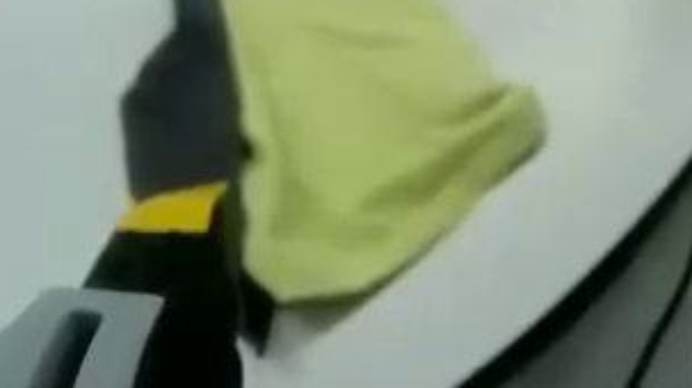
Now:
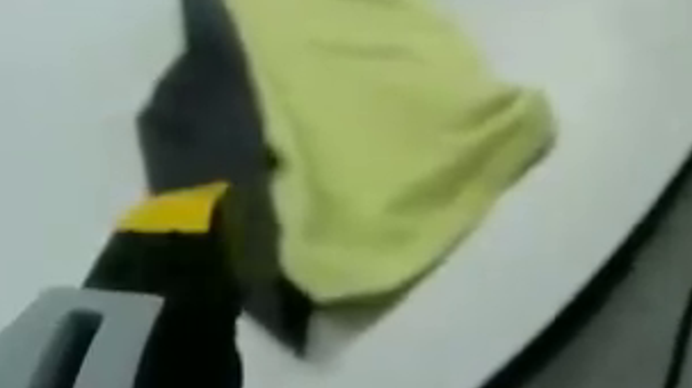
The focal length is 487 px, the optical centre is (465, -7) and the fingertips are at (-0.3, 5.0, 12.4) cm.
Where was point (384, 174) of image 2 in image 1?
[364, 168]
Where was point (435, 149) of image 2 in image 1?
[420, 143]
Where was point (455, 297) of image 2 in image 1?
[429, 297]
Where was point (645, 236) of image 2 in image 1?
[645, 233]
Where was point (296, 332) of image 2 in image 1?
[258, 330]
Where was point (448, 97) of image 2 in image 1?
[436, 90]
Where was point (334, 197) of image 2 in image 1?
[308, 191]
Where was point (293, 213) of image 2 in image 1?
[262, 206]
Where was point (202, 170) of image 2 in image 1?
[181, 158]
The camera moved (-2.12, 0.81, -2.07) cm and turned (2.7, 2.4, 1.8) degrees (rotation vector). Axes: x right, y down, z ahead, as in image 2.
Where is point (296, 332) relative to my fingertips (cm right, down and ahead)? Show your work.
In image 1: (258, 330)
Lens distortion: too large to triangulate
Depth by eye ≈ 21.1 cm
Right of the camera ≈ -9.5 cm
Down from the camera ≈ 19.0 cm
From the fingertips = (right, down, depth) - fingertips = (-9.5, 19.0, 21.1) - (-0.3, 5.0, 12.4) = (-9.2, 14.0, 8.7) cm
If I closed now, would that point be between the fingertips? no
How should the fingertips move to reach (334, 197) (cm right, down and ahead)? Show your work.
In image 1: (308, 191)
Lens distortion: too large to triangulate
Depth by eye ≈ 29.8 cm
Right of the camera ≈ -8.8 cm
Down from the camera ≈ 13.7 cm
From the fingertips = (right, down, depth) - fingertips = (-8.8, 13.7, 29.8) - (-0.3, 5.0, 12.4) = (-8.5, 8.7, 17.4) cm
If I closed now, would that point be between the fingertips? no
